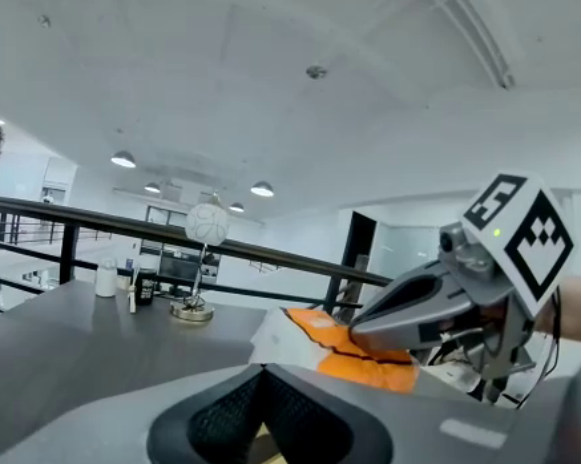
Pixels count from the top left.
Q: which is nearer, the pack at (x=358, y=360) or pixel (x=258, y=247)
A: The pack at (x=358, y=360).
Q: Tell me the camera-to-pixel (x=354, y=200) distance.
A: About 3.38 m.
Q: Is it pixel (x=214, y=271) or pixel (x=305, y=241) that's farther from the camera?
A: Pixel (x=214, y=271).
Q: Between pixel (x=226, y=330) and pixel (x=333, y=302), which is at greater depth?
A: Pixel (x=333, y=302).
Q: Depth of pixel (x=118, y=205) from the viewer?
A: About 4.72 m.
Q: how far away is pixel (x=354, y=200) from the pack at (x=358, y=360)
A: About 3.45 m.
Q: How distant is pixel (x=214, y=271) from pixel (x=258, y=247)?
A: About 6.19 m.
